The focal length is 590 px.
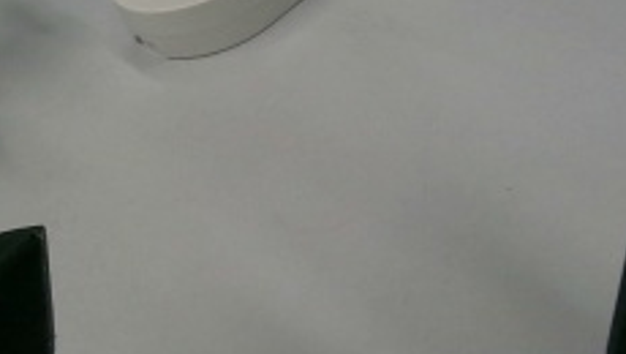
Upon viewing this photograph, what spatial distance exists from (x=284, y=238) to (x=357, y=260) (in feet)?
0.10

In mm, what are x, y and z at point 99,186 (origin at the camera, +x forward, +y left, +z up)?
(261, 97, -4)

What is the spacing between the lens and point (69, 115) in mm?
303

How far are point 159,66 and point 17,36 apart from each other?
0.425ft

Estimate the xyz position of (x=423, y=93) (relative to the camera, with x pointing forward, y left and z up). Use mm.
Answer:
(250, -45, 34)

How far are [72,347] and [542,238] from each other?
0.17 metres

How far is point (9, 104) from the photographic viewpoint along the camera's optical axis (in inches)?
12.71

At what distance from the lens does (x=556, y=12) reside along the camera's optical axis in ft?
0.86

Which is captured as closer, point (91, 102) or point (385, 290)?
point (385, 290)

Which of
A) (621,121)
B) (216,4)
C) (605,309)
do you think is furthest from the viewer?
(216,4)

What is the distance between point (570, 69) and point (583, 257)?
8.6 cm

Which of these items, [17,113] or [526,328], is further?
[17,113]

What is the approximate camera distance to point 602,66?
0.24 meters

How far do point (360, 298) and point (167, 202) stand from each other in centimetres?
9.6

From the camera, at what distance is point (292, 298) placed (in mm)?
201

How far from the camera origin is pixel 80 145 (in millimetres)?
283

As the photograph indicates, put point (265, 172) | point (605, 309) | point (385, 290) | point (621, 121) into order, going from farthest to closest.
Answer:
1. point (265, 172)
2. point (621, 121)
3. point (385, 290)
4. point (605, 309)

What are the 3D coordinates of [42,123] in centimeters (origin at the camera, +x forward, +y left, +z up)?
(30.4, 14.3, 2.8)

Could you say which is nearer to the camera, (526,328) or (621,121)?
(526,328)

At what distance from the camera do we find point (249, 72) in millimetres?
289

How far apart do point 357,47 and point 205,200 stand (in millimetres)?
103

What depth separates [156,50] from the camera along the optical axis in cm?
32.1

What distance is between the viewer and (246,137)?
0.26m
